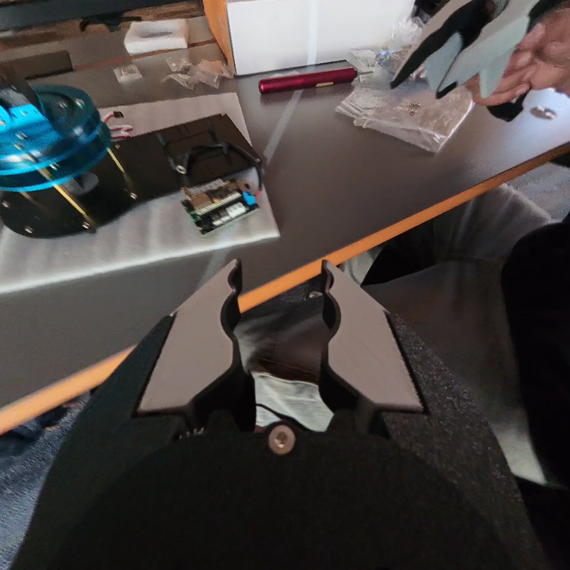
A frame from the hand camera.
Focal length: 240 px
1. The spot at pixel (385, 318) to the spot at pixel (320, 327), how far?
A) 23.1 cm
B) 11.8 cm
A)
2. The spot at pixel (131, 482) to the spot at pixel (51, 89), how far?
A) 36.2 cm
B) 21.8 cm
A)
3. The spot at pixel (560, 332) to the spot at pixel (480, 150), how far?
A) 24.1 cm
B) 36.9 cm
A)
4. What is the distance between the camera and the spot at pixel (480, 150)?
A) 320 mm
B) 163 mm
A)
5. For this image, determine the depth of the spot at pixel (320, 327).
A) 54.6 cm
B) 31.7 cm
B)
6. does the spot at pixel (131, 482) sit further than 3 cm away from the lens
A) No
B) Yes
B)
